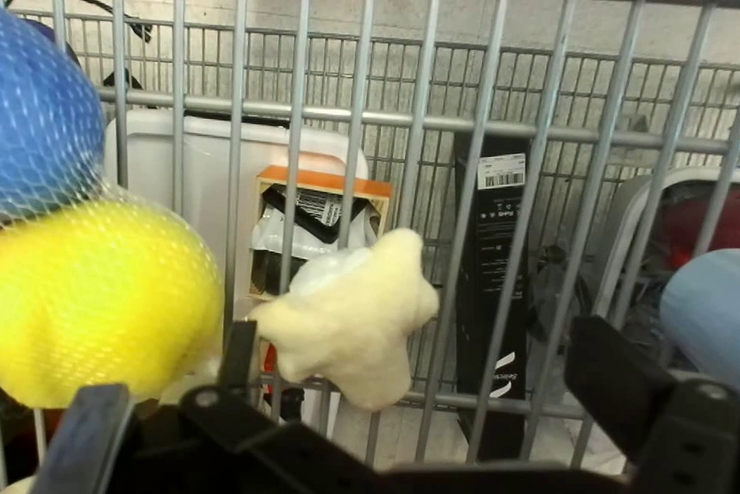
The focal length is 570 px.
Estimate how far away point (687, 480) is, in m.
0.084
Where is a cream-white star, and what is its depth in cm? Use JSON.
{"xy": [352, 319], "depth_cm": 17.8}
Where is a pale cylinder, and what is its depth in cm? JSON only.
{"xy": [733, 319], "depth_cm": 16.2}
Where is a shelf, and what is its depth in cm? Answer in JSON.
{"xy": [387, 119], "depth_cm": 19.1}
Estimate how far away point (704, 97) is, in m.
0.813
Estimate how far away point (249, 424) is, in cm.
10.3
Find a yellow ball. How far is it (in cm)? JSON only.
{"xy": [93, 302], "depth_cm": 16.2}
